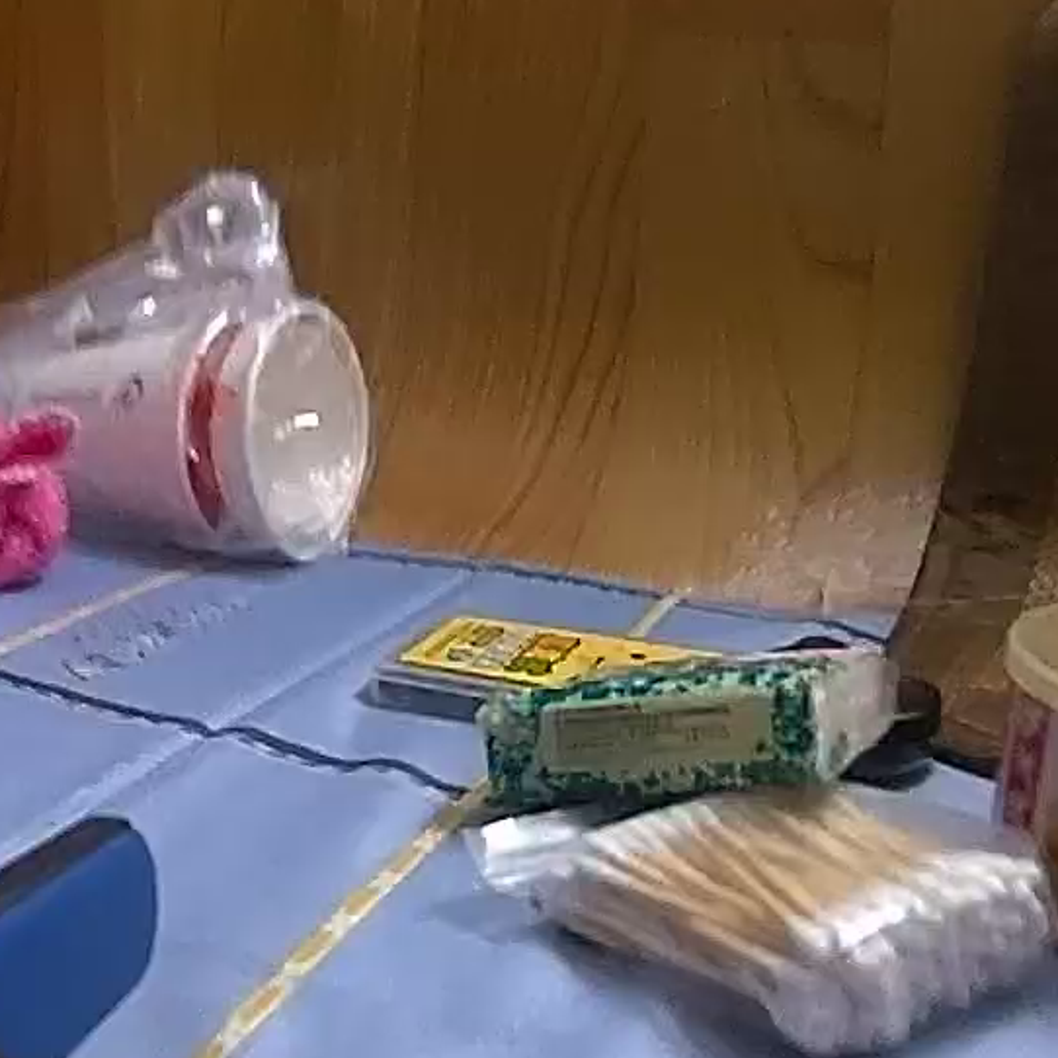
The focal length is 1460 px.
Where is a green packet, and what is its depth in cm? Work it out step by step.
Pixel: (731, 723)
Opposite edges: (487, 754), (894, 707)
Size in the image = sqrt((894 - 487)^2 + (754 - 707)^2) = 410 px
True size: about 8.9 cm
Depth = focal length * true size / size in the image = 1460 * 8.9 / 410 = 31.7 cm
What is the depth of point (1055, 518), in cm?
49.9
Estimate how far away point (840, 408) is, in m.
0.546
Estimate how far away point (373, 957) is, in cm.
25.9
